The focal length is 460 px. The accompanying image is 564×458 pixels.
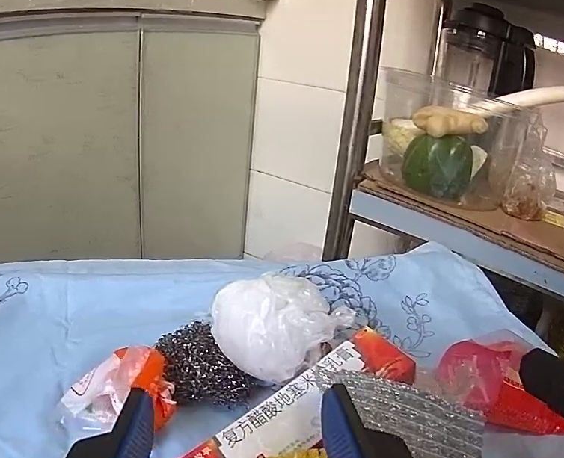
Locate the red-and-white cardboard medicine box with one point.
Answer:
(245, 448)

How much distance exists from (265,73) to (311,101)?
0.147 m

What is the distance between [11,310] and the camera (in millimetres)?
315

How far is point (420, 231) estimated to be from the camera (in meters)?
0.580

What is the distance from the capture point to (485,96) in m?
0.580

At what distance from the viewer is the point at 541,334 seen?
2.516 feet

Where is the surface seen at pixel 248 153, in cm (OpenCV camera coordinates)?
(-8.6, -20.0, 120.6)

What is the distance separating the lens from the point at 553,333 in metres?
0.742

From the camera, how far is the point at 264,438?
0.205m

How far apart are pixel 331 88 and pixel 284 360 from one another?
91.4cm

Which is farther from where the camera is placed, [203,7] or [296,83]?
[296,83]

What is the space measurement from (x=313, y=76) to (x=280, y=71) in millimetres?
91

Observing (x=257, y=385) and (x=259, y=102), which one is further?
(x=259, y=102)

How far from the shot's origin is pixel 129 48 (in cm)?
78.9

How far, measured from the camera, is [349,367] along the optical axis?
0.751ft

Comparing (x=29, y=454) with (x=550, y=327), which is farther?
(x=550, y=327)

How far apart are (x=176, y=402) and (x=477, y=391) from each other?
7.50 inches

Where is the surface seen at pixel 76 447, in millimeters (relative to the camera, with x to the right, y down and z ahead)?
(-43, 46, 83)
